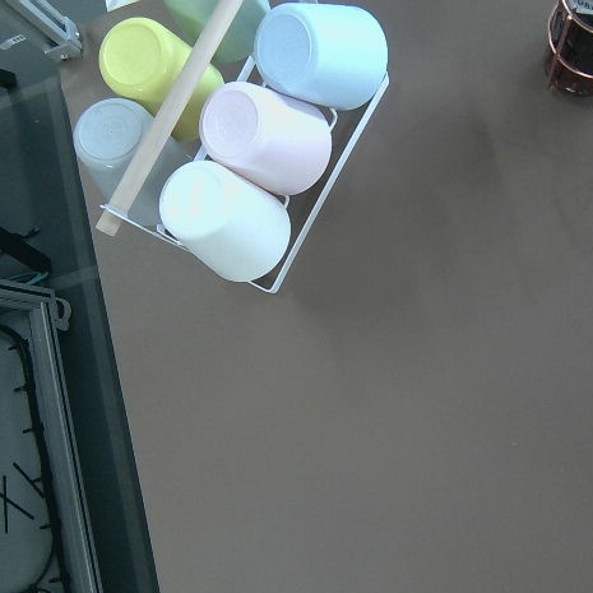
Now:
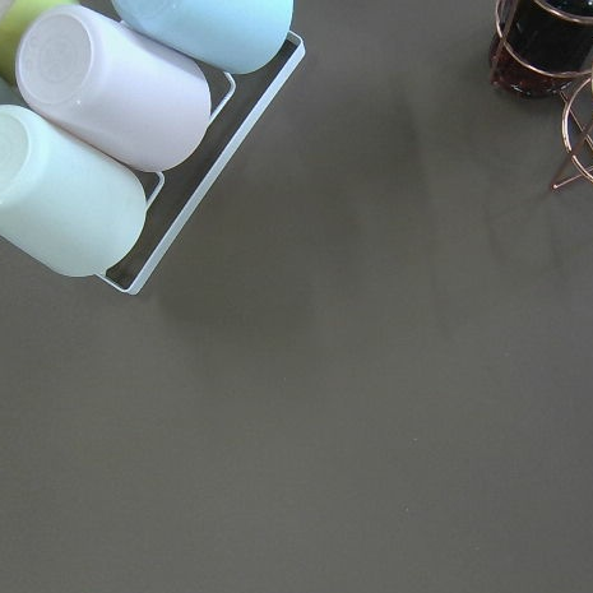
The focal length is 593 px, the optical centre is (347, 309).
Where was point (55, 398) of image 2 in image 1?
[221, 380]
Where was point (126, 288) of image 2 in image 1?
[269, 289]
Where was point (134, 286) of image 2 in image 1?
[274, 286]
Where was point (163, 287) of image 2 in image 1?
[296, 285]
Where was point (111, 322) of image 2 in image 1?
[258, 316]
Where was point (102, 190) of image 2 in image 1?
[265, 214]
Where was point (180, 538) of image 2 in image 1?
[332, 481]
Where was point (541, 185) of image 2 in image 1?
out of view
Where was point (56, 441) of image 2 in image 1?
[226, 414]
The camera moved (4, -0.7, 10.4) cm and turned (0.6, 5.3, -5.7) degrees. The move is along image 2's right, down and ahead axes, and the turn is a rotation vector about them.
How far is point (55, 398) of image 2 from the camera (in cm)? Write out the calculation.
Match in image 1: (221, 380)
Lens distortion: small
Corrected for the turn = (221, 380) rotated by (-0.6, -5.3, 5.7) degrees = (155, 372)
Shift in x = 155 - 55 = 100 px
Pixels from centre = 155 - 347 = -192 px
Depth = (focal length × move right - pixels from centre × move ahead) / shift = (593 × 4 - (-192) × 10.4) / 100 = (2372 - (-1996.8)) / 100 = 4368.8 / 100 = 43.7 cm
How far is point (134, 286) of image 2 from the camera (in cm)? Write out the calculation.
Match in image 1: (274, 286)
Lens distortion: small
Corrected for the turn = (274, 286) rotated by (-0.6, -5.3, 5.7) degrees = (220, 282)
Shift in x = 220 - 134 = 86 px
Pixels from centre = 220 - 347 = -127 px
Depth = (focal length × move right - pixels from centre × move ahead) / shift = (593 × 4 - (-127) × 10.4) / 86 = (2372 - (-1320.8)) / 86 = 3692.8 / 86 = 42.9 cm
